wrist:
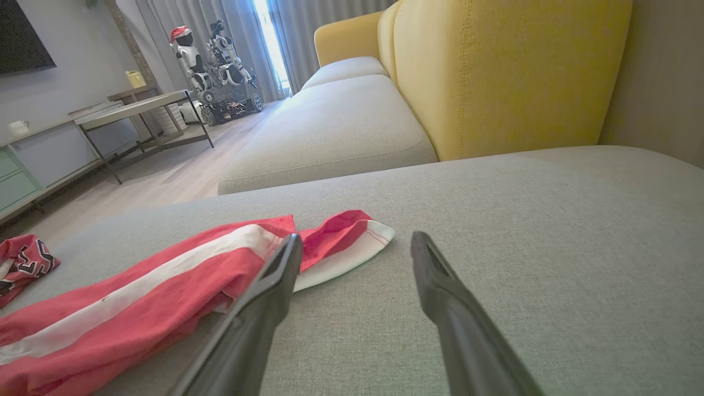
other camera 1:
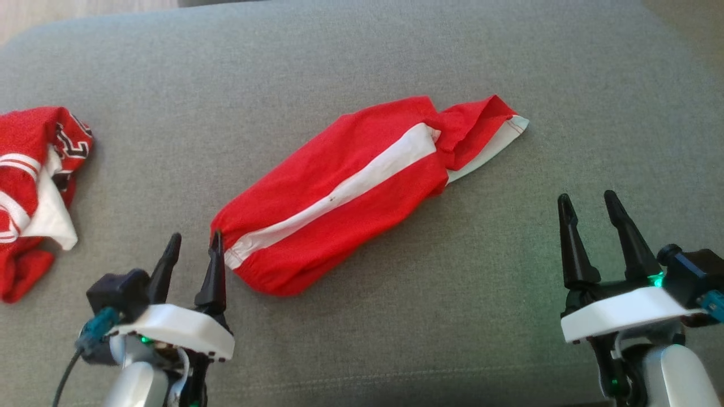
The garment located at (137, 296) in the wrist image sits 22 centimetres from the camera.
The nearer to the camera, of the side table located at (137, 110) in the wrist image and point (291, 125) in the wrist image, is point (291, 125) in the wrist image.
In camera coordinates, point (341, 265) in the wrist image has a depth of 27 centimetres.
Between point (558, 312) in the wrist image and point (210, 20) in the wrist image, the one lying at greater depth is point (210, 20) in the wrist image.
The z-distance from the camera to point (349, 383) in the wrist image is 19 centimetres.
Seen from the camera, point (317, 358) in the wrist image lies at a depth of 20 centimetres.
